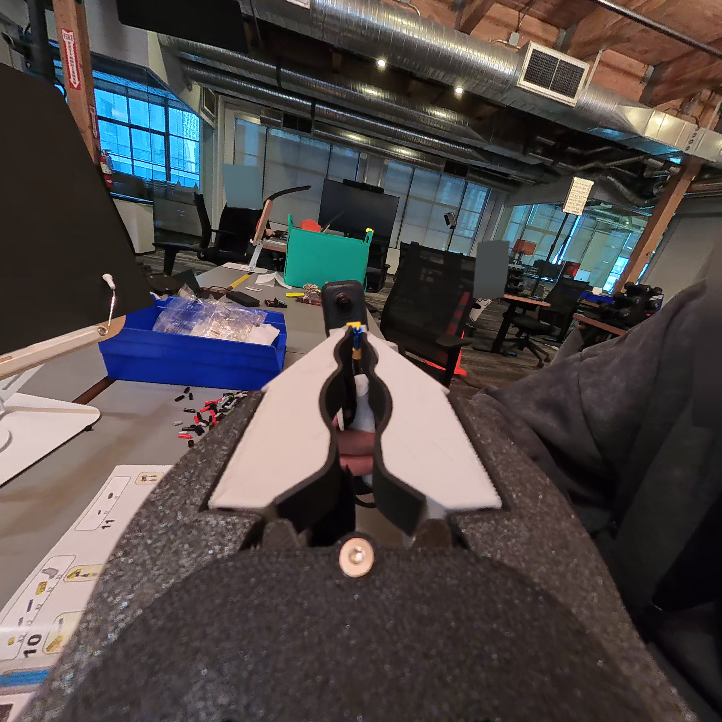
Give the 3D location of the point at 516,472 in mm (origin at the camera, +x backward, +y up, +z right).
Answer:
(-70, -26, 36)

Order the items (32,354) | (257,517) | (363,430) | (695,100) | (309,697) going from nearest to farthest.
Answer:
(309,697), (257,517), (363,430), (32,354), (695,100)

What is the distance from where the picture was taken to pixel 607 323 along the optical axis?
6.804 ft

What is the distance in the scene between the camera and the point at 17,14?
3.63 meters

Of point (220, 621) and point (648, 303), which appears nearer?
point (220, 621)

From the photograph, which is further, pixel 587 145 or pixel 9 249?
pixel 587 145

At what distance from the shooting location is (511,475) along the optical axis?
70 mm

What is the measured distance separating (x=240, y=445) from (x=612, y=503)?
501 mm

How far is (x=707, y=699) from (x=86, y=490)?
622mm

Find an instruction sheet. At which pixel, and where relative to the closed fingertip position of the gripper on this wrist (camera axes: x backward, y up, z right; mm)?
[58, 586], offset (-86, -192, -238)

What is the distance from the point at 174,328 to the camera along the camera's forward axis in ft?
1.84

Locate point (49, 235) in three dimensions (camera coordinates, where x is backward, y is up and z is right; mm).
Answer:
(-349, 144, -359)

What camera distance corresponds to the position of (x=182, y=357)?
20.21 inches

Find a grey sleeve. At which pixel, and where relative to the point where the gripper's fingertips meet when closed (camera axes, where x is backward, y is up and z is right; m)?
[586, 410], offset (-0.235, -0.078, 0.288)

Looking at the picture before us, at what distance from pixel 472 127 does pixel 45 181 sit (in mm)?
5891

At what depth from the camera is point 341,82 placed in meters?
4.42

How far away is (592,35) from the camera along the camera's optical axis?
9.779 ft

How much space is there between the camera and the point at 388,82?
4394mm

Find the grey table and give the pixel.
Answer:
(137, 402)

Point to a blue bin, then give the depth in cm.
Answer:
[191,351], 51.0 cm

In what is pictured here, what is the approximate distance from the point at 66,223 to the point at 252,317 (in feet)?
1.04
